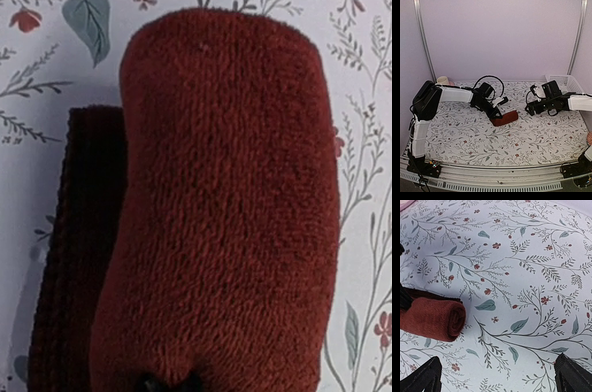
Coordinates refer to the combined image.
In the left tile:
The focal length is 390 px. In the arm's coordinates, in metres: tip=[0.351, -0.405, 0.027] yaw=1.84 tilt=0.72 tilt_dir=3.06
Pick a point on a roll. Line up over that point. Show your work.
Roll: pixel (228, 231)
Going straight down, the gripper lands at: (144, 367)
Gap right in the picture ≈ 0.006 m
Gap up in the picture ≈ 0.039 m
Picture right, in the arm's axes = (cos(yaw), sin(yaw)) = (cos(1.84), sin(1.84)) = (-0.266, 0.964)
Picture up, in the arm's axes = (-sin(yaw), cos(yaw)) = (-0.964, -0.266)
Move = gap right · picture right + gap up · picture up = 0.006 · (-0.266, 0.964) + 0.039 · (-0.964, -0.266) = (-0.039, -0.005) m
New position = tip + move = (0.351, -0.405) + (-0.039, -0.005) = (0.312, -0.410) m
Length of the move = √((-0.039)² + (-0.005)²) = 0.039 m
Lined up before moving (within 0.02 m)? 0.039 ≥ 0.02, so no
